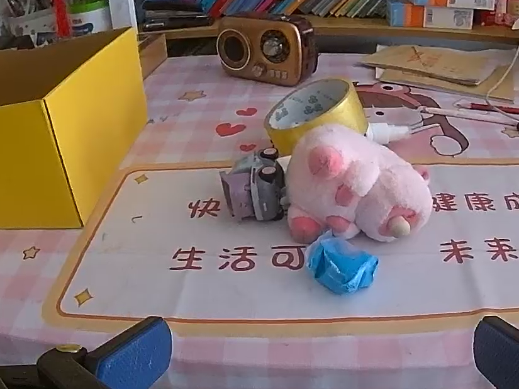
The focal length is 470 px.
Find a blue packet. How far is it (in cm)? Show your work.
Location: (339, 266)
Endpoints: (308, 249), (371, 284)
Span in the image = sqrt((371 - 308)^2 + (284 - 249)^2) = 72 px
Physical span: about 4.7 cm
Depth = focal length * physical span / span in the image = 470 * 4.7 / 72 = 30.7 cm
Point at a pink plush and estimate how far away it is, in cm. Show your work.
Location: (346, 184)
Endpoints: (287, 184), (427, 180)
Span in the image = sqrt((427 - 287)^2 + (184 - 180)^2) = 140 px
Physical span: about 10.0 cm
Depth = focal length * physical span / span in the image = 470 * 10.0 / 140 = 33.6 cm
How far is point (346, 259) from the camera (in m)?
0.297
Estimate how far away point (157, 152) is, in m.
0.465
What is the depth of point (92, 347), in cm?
26.3
